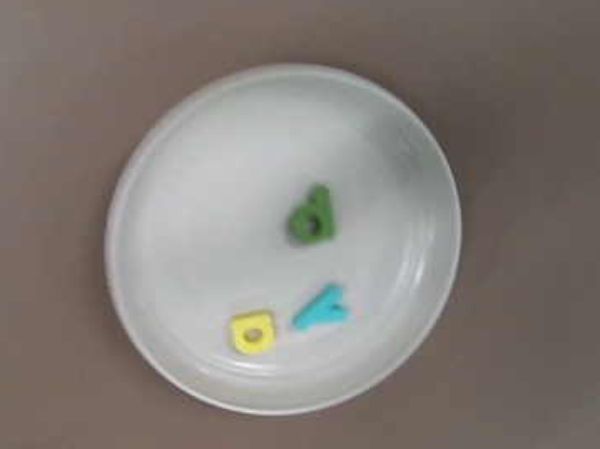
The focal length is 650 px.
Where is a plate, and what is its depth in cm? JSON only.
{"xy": [284, 229], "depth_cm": 37.3}
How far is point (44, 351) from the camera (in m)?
0.387
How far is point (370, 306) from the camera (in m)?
0.393
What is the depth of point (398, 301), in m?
0.390
